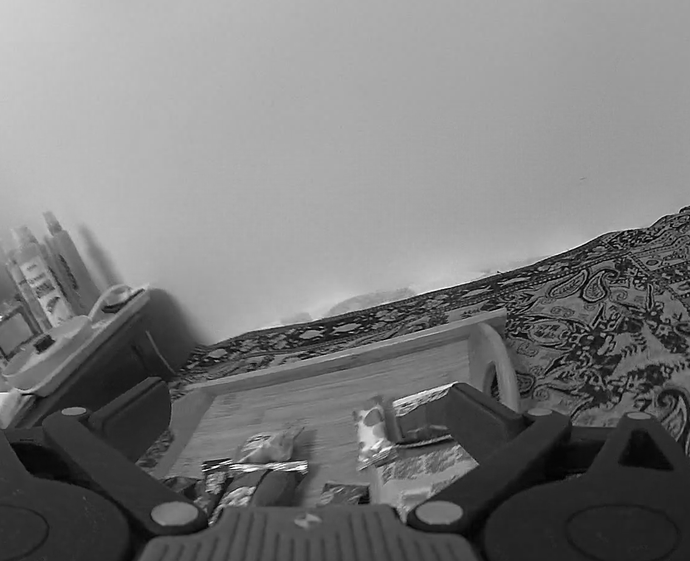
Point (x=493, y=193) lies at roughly 0.57 metres from the camera.
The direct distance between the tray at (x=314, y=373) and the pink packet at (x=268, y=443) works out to 0.13 metres.
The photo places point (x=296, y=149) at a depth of 0.60 metres.
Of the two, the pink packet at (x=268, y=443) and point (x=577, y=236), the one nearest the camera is the pink packet at (x=268, y=443).
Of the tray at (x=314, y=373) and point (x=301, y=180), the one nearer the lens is the tray at (x=314, y=373).
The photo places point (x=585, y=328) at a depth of 0.37 metres.
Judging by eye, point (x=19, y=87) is 0.62 metres from the camera.
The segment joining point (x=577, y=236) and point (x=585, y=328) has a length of 0.25 metres.
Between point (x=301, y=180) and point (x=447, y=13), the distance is 0.30 metres.
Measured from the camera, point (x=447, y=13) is 0.48 metres away.
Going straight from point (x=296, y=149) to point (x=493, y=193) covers 0.27 metres.
